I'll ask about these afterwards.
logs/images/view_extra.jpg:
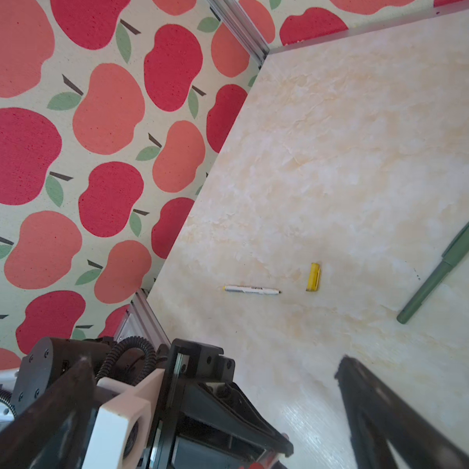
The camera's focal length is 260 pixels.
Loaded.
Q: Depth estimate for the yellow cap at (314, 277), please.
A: The camera is 39.8 cm from the yellow cap at (314, 277).
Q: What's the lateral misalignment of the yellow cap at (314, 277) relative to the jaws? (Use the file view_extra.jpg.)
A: It comes to 15.0 cm to the right.
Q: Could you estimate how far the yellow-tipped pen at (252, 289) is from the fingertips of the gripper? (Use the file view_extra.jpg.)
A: 38.9 cm.
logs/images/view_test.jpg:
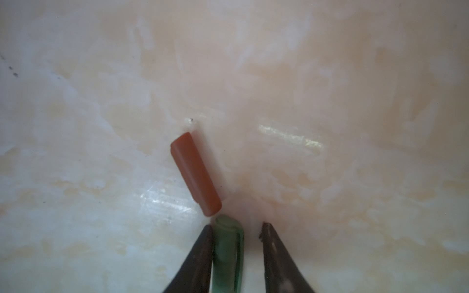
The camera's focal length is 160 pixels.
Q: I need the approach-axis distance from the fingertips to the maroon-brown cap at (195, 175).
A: Roughly 0.8 cm.
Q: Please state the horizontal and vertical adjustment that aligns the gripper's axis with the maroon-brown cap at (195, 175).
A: 2.2 cm to the left and 3.4 cm up to line up with the maroon-brown cap at (195, 175).
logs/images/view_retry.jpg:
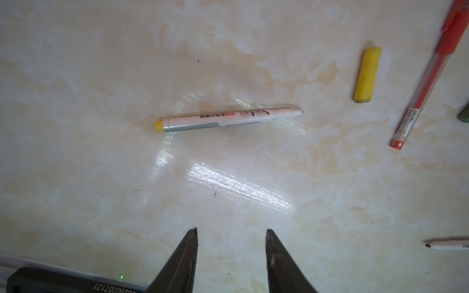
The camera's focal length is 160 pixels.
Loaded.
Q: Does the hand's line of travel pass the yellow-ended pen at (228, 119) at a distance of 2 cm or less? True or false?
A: False.
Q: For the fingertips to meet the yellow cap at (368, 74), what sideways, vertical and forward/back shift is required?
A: It's 11.6 cm to the right, 7.4 cm up and 8.7 cm forward.
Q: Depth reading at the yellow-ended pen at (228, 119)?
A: 14.3 cm.
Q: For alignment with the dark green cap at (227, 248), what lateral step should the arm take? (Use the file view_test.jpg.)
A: I'd say 0.5 cm to the left.
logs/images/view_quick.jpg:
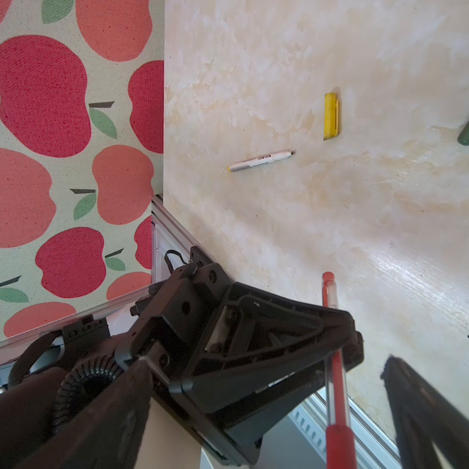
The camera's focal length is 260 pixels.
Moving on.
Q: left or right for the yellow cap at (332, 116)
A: For the yellow cap at (332, 116), it's right.
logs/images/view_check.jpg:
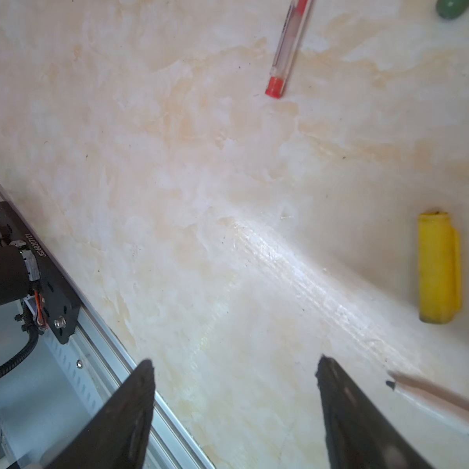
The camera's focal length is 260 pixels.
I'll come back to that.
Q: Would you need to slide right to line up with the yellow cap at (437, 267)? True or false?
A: True.
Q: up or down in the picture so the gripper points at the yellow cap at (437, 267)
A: The gripper should go up.
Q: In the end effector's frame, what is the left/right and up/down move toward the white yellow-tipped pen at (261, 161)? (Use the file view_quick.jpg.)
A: Move 0.9 cm to the left and 0.5 cm up to align with the white yellow-tipped pen at (261, 161).
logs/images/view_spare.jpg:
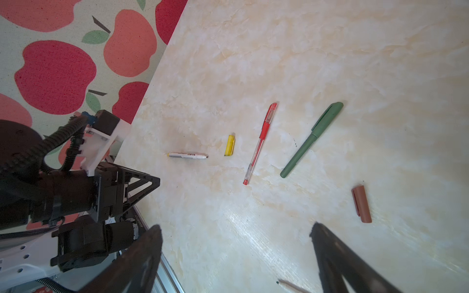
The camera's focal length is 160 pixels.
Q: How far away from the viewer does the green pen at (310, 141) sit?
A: It's 25.8 cm away.
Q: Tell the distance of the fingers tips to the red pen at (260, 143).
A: The red pen at (260, 143) is 22.1 cm away.
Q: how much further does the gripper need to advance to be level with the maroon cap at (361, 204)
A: 9.4 cm ahead.
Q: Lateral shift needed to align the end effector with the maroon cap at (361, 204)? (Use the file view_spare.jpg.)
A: Something like 16.2 cm to the right.
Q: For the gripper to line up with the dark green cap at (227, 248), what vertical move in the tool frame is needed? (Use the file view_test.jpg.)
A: Moving 0.2 cm down aligns it.
